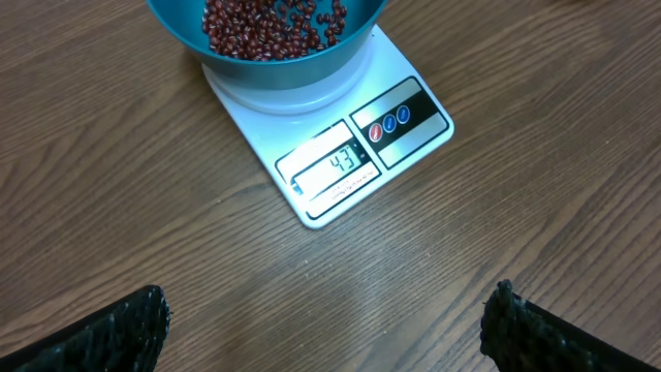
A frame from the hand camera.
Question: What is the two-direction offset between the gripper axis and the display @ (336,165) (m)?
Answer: 0.004 to the right, then 0.030 down

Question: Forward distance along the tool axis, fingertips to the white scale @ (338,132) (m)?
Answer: 0.192

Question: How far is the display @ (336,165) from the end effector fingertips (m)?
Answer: 0.179

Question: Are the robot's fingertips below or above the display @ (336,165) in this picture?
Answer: below

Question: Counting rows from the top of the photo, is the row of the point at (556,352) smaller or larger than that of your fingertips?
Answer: larger

